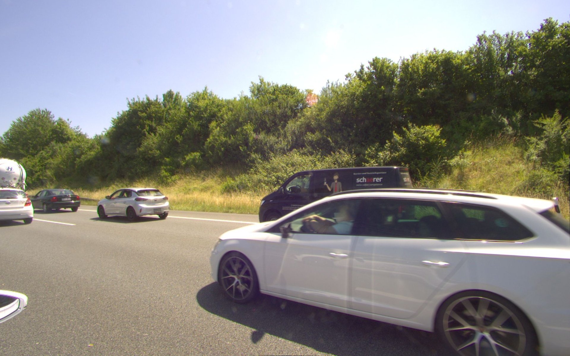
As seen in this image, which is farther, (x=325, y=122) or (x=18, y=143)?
(x=18, y=143)

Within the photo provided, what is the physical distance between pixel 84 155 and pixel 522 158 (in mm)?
46271

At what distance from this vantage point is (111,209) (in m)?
13.6

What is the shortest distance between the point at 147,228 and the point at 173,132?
29045 mm

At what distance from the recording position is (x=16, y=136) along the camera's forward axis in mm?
55889

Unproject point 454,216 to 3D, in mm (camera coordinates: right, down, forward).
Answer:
(1493, 283, 2566)

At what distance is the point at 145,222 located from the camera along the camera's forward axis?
12.1m

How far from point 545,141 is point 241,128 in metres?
22.1

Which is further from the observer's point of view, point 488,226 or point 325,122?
point 325,122

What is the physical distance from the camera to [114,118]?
39225 millimetres

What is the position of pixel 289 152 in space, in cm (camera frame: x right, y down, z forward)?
(30, -238, 2343)

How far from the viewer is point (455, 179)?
53.8 ft

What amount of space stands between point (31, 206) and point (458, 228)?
601 inches

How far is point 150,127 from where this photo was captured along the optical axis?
3604 cm

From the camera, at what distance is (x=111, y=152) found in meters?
37.1

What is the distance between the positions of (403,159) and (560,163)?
6939 mm

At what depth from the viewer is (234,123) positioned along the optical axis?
30372 mm

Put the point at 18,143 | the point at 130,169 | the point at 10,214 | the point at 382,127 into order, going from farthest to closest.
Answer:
the point at 18,143, the point at 130,169, the point at 382,127, the point at 10,214

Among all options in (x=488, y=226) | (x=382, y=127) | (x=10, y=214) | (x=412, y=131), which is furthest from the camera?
(x=382, y=127)

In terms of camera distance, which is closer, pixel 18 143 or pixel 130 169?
pixel 130 169

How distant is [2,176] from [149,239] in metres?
23.6

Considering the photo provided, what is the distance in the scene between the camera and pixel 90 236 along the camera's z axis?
8.88 metres

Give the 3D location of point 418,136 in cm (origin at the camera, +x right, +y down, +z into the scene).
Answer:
(803, -273, 1758)
